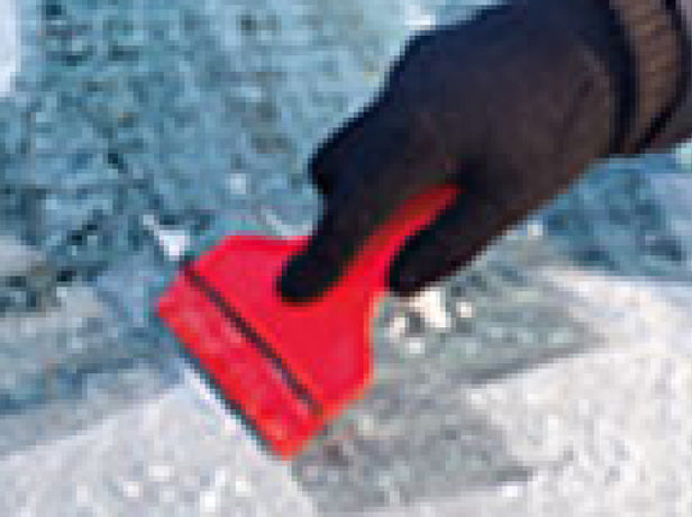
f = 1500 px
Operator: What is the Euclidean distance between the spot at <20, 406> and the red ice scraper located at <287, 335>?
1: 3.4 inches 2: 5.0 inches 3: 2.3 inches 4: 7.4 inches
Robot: 2
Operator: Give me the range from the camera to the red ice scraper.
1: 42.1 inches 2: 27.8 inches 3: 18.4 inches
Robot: 2
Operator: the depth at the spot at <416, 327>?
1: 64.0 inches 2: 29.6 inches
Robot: 2
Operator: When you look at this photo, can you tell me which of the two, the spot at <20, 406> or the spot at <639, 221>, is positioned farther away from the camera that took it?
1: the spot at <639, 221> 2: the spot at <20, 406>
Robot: 1
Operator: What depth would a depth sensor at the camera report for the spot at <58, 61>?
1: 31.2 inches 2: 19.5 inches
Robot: 1
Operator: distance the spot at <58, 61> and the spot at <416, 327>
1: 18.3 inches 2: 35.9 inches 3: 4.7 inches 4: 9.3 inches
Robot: 4
